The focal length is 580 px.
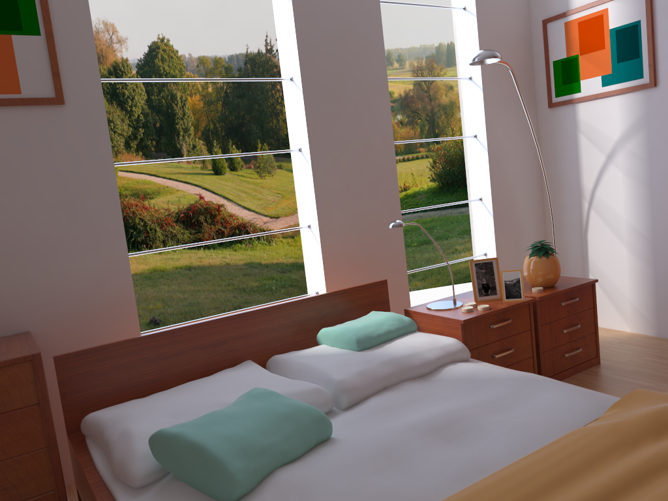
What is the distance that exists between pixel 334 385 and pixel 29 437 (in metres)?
0.96

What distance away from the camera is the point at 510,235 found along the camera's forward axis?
350 cm

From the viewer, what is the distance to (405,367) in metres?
2.05

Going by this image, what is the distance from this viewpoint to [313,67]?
274cm

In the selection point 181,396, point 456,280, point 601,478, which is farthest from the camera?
point 456,280

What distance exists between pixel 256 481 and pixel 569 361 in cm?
186

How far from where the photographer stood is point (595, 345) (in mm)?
2842

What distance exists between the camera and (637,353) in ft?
9.64

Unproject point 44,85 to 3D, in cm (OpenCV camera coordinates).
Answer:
(-107, -61, 213)

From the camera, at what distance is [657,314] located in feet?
10.3

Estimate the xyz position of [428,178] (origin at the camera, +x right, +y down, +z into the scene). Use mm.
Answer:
(862, -655, 5257)

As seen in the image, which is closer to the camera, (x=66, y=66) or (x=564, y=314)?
(x=66, y=66)

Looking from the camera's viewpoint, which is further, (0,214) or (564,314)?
(564,314)

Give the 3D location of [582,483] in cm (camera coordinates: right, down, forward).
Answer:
(53, 50, 124)

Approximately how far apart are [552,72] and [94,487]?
3.19 meters

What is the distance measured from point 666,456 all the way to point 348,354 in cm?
109

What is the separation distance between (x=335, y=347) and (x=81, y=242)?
1.06m

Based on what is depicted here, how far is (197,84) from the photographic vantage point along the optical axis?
4548 mm

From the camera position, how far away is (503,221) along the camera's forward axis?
347cm

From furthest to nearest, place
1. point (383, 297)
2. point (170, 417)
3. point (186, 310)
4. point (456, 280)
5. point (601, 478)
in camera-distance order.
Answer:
1. point (456, 280)
2. point (186, 310)
3. point (383, 297)
4. point (170, 417)
5. point (601, 478)

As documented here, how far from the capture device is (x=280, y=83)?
4827mm

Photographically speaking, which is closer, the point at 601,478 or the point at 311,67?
the point at 601,478

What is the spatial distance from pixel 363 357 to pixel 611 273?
1.97 meters
